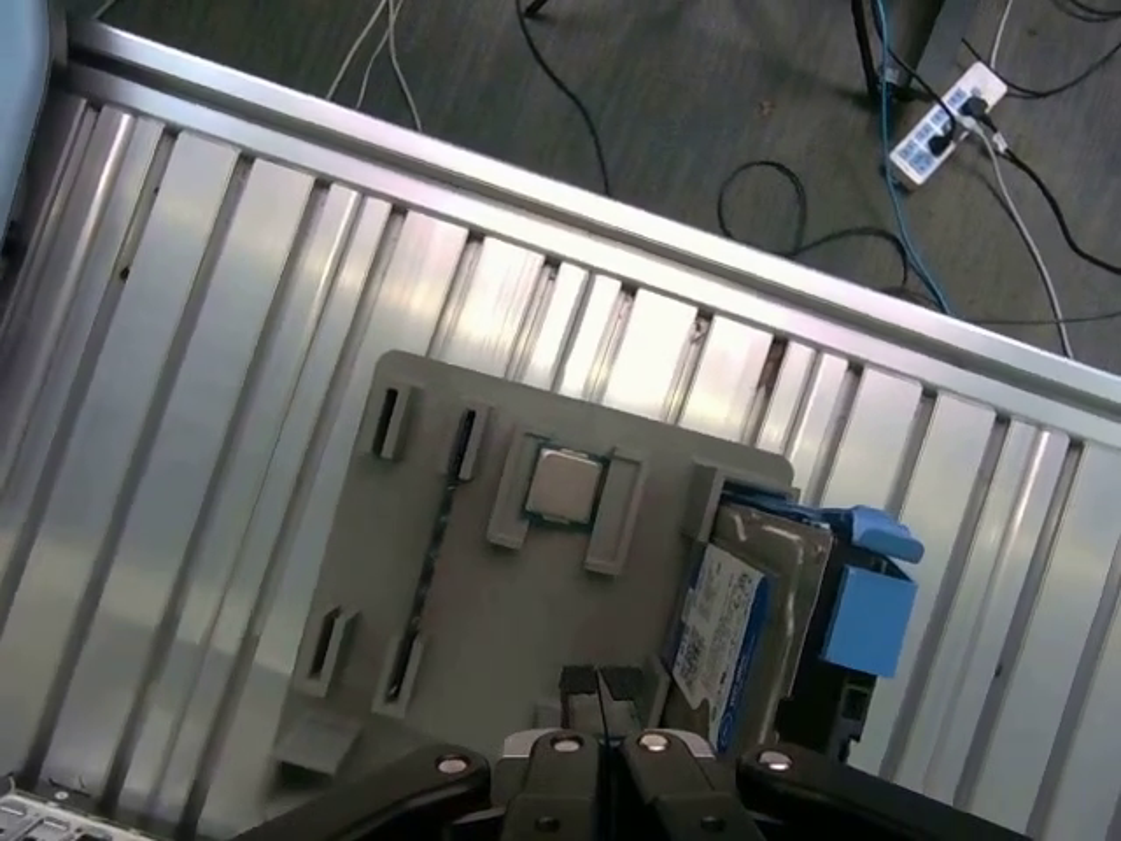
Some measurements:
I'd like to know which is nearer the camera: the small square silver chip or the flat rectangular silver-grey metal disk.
the flat rectangular silver-grey metal disk
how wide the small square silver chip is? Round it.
3 cm
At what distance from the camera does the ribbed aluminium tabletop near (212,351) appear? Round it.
34 cm
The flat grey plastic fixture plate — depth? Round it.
33 cm
